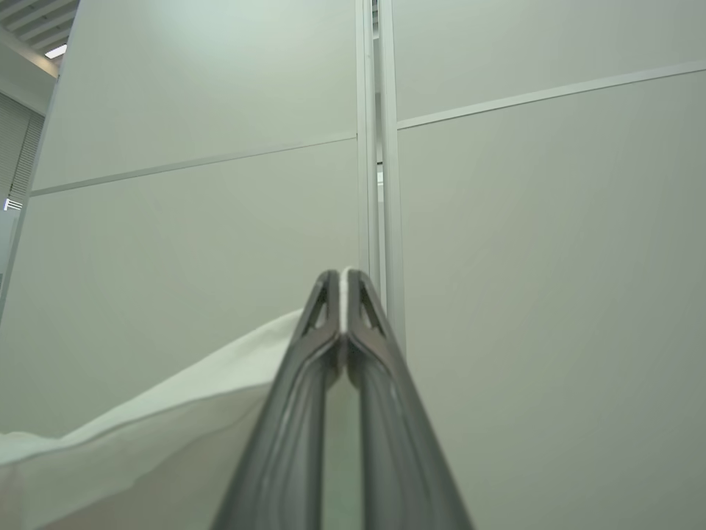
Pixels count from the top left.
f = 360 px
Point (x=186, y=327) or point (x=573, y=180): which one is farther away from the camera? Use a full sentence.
Of point (x=186, y=327) and point (x=573, y=180), the one with the larger depth is point (x=186, y=327).
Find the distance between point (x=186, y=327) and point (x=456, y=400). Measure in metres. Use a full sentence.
The actual distance between point (x=186, y=327) and point (x=456, y=400) is close to 0.579 meters.
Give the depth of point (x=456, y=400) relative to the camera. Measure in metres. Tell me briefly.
The image puts point (x=456, y=400) at a depth of 0.619 meters.
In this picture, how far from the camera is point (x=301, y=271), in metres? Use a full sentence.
From the viewpoint of this photo, point (x=301, y=271) is 0.761 meters away.
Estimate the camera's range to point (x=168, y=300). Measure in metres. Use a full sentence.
Relative to the camera, point (x=168, y=300) sits at a depth of 0.826 meters.
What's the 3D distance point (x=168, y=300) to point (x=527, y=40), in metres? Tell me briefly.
The straight-line distance between point (x=168, y=300) and point (x=527, y=40) is 0.966 meters.
